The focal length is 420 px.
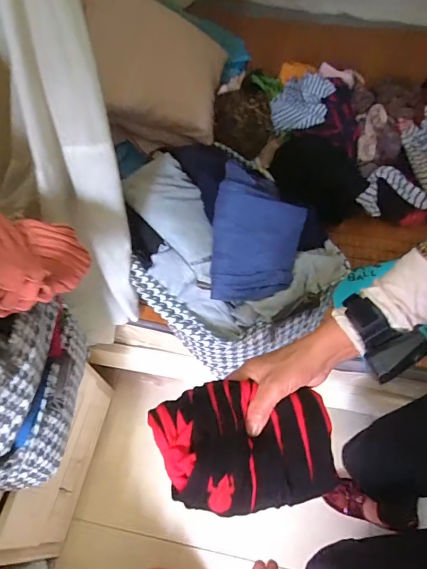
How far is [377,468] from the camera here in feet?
2.574

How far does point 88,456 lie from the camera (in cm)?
114.5

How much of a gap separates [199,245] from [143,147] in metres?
0.587

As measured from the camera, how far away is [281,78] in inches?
47.06

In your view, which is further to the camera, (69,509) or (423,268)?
(69,509)

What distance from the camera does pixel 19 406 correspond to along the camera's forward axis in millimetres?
606

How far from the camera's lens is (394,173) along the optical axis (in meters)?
1.003

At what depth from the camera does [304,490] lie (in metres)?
0.476

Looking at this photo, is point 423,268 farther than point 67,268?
No

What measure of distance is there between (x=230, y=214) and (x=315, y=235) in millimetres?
423

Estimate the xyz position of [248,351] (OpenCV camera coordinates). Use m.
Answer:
(0.064, 0.120, 0.750)

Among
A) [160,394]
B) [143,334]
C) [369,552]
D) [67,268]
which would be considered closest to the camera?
[67,268]

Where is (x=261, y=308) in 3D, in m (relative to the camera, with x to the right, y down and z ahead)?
(0.080, 0.039, 0.692)

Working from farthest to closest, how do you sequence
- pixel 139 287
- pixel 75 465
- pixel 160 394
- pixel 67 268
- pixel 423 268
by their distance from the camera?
pixel 160 394 → pixel 75 465 → pixel 139 287 → pixel 67 268 → pixel 423 268

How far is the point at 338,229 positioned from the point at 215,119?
43.1 centimetres

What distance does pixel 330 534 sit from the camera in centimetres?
112.4

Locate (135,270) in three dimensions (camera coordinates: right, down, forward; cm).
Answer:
(-14.9, -2.8, 80.6)

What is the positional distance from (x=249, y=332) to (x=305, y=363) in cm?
23.8

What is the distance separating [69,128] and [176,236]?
25.4cm

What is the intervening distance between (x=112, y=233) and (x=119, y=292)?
0.506 ft

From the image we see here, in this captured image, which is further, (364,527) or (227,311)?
(364,527)

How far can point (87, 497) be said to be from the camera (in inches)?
47.49

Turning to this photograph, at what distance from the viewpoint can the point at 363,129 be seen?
110.1 cm
